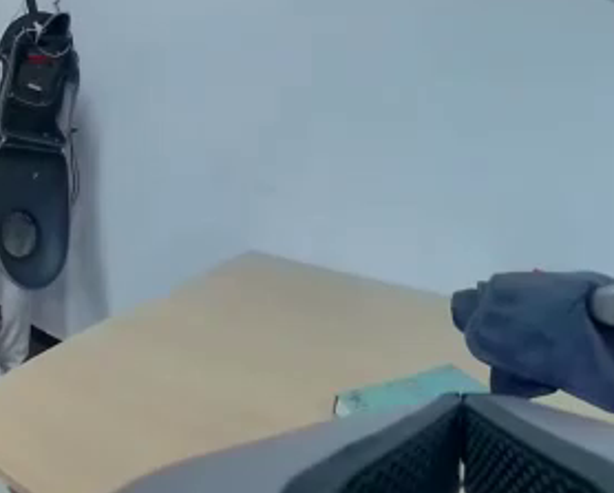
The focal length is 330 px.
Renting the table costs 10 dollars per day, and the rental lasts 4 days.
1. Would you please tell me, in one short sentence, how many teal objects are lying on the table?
There is one teal object on the table.
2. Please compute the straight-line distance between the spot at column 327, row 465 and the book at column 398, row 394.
0.448 m
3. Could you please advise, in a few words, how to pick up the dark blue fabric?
Pinch a fold and lift gently.
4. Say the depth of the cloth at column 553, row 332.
0.161 m
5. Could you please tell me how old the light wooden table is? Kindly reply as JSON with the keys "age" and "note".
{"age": null, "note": "The table's age can't be told from the photo."}
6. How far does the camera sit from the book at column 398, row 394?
0.466 m
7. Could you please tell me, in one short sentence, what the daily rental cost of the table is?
The table costs 10 dollars per day to rent.
